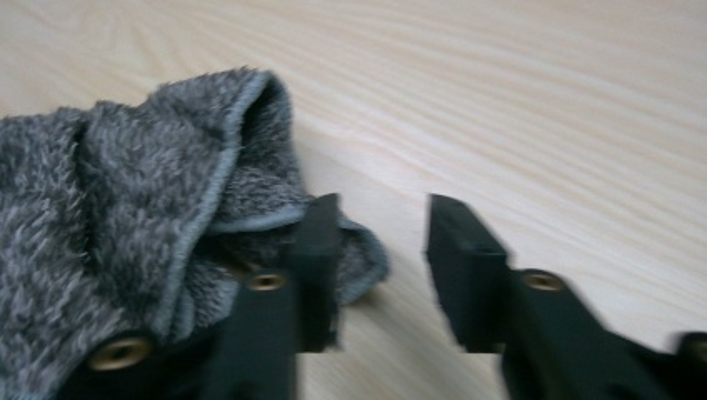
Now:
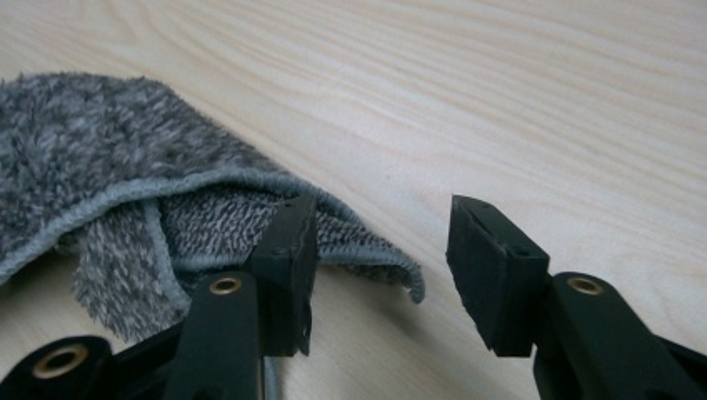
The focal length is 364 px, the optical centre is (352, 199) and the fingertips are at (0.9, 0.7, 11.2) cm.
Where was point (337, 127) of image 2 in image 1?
[362, 175]
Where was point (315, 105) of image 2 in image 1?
[342, 150]
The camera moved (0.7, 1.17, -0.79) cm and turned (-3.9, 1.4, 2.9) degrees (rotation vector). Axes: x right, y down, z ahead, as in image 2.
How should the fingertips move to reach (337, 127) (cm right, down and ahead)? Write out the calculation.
Match in image 1: (362, 175)
Lens distortion: small
Without the rotation = (362, 175) rotated by (3.9, -1.4, -2.9) degrees = (351, 150)
Parallax in y = 150 − 127 = 23 px
Pixels from centre = 150 − 199 = -49 px
Depth = (focal length × move down − pixels from centre × move ahead) ÷ parallax = (364 × 1.17 − (-49) × (-0.79)) ÷ 23 = (425.88 − 38.71) ÷ 23 = 387.17 ÷ 23 = 16.8 cm
Right of the camera = (x − centre x) × depth ÷ focal length = (337 − 352) × 16.8 ÷ 364 = -0.7 cm
Down from the camera = (y − centre y) × depth ÷ focal length = (127 − 199) × 16.8 ÷ 364 = -3.3 cm
Offset = (right, down, depth) − fingertips = (-0.7, -3.3, 16.8) − (0.9, 0.7, 11.2) = (-1.6, -4.0, 5.6) cm
Between the fingers? no
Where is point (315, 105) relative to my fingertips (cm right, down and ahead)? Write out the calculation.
Match in image 1: (342, 150)
Lens distortion: small
Without the rotation = (342, 150) rotated by (3.9, -1.4, -2.9) degrees = (330, 125)
Parallax in y = 125 − 105 = 20 px
Pixels from centre = 125 − 199 = -74 px
Depth = (focal length × move down − pixels from centre × move ahead) ÷ parallax = (364 × 1.17 − (-74) × (-0.79)) ÷ 20 = (425.88 − 58.46) ÷ 20 = 367.42 ÷ 20 = 18.4 cm
Right of the camera = (x − centre x) × depth ÷ focal length = (315 − 352) × 18.4 ÷ 364 = -1.9 cm
Down from the camera = (y − centre y) × depth ÷ focal length = (105 − 199) × 18.4 ÷ 364 = -4.8 cm
Offset = (right, down, depth) − fingertips = (-1.9, -4.8, 18.4) − (0.9, 0.7, 11.2) = (-2.8, -5.5, 7.2) cm
Between the fingers? no
